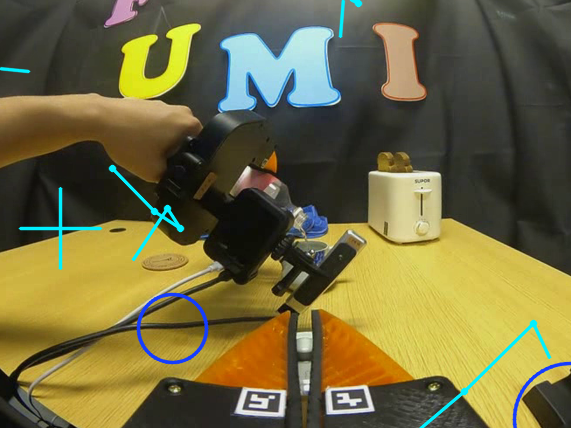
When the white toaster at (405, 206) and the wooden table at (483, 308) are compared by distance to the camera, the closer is the wooden table.
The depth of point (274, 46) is 0.698 m.
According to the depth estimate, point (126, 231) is 0.750 m from the camera.
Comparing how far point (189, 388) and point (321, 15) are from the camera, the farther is point (321, 15).
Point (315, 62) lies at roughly 0.697 m from the camera.
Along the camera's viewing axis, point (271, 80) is 0.720 m out.
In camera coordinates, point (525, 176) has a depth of 0.551 m.
